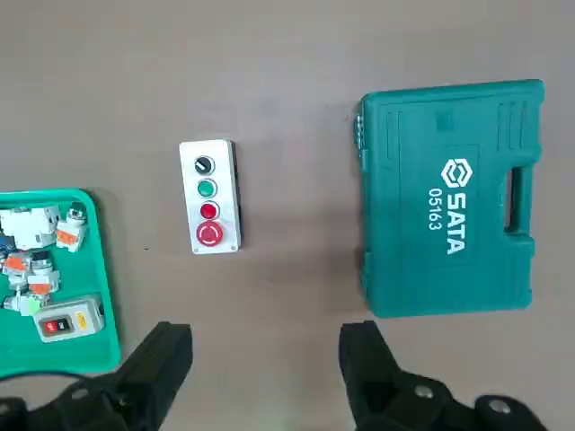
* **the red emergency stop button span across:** 39 mm
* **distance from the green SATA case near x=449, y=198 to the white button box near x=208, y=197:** 353 mm
